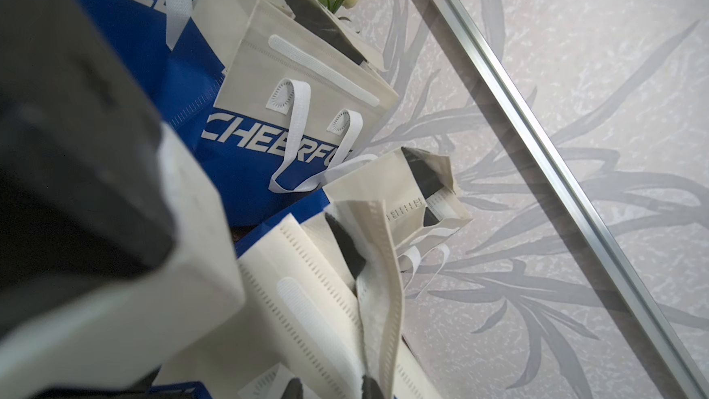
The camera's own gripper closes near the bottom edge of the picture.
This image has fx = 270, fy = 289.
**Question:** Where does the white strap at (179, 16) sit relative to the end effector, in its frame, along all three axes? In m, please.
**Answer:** 0.147 m to the left / 0.145 m up / 0.255 m forward

